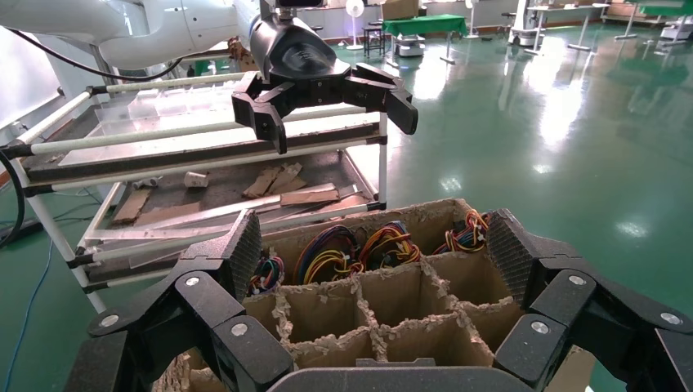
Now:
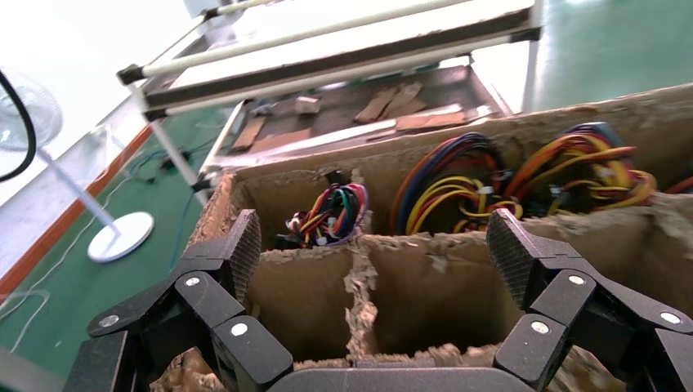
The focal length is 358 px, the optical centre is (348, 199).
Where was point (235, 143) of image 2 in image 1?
[117, 215]
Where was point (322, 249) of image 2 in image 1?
[257, 296]
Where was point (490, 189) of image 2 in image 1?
[349, 257]
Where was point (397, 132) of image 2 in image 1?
[282, 207]
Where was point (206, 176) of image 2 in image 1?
[86, 251]
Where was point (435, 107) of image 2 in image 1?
[313, 185]
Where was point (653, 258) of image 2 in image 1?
[423, 287]
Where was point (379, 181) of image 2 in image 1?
[285, 254]
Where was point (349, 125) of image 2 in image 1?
[238, 199]
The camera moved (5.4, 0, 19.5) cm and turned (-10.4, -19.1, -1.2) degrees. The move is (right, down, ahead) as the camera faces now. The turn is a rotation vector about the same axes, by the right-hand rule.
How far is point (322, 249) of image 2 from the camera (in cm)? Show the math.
In image 1: (257, 296)
Lens distortion: small
Corrected for the turn = (257, 296) rotated by (10.4, 19.1, 1.2) degrees = (378, 226)
Disparity in x = 378 - 322 = 56 px
Pixels from centre = 378 - 348 = 30 px
Depth = (focal length * move right - pixels from centre * move ahead) / disparity = (358 * 5.4 - 30 * 19.5) / 56 = (1933.2 - 585) / 56 = 1348.2 / 56 = 24.1 cm
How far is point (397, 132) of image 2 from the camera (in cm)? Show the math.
In image 1: (282, 207)
Lens distortion: small
Corrected for the turn = (282, 207) rotated by (10.4, 19.1, 1.2) degrees = (403, 141)
Disparity in y = 141 - 132 = 9 px, too small to triangulate
Depth by eye: about 132.1 cm
